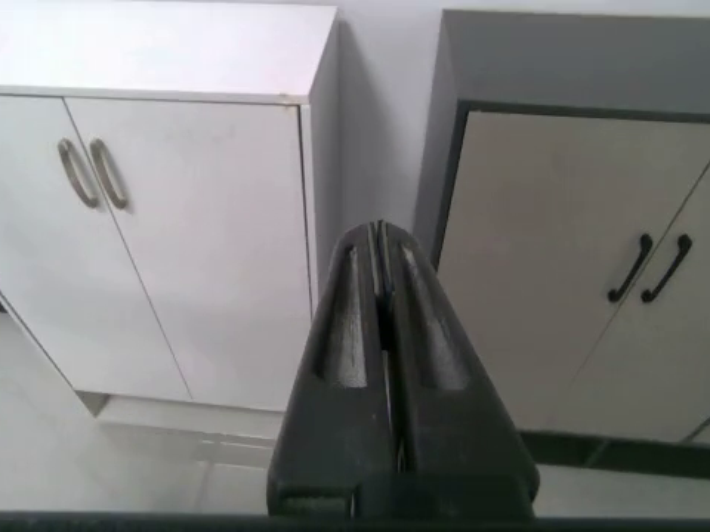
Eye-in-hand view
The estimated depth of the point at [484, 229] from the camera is 26 inches.
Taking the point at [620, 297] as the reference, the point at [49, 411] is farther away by 12 inches.
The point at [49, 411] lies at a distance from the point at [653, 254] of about 49 inches.
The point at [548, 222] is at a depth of 26 inches.
